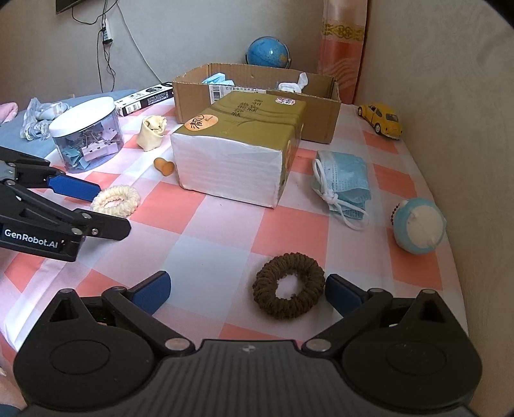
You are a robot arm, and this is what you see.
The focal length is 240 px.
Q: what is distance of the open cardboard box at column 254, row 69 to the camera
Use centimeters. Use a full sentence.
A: The depth of the open cardboard box at column 254, row 69 is 35.9 cm.
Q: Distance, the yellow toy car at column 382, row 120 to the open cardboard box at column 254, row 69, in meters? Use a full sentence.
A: Measured in 3D, the distance from the yellow toy car at column 382, row 120 to the open cardboard box at column 254, row 69 is 0.237 m.
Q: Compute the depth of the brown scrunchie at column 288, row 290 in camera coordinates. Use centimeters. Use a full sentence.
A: Looking through the camera, the brown scrunchie at column 288, row 290 is about 14.4 cm away.
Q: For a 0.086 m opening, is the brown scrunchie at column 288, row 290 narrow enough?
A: Yes.
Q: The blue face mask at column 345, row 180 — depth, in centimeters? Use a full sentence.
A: The camera sees the blue face mask at column 345, row 180 at a depth of 18.8 cm.
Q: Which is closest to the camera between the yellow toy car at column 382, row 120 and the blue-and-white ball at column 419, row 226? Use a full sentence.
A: Of the yellow toy car at column 382, row 120 and the blue-and-white ball at column 419, row 226, the lower depth value goes to the blue-and-white ball.
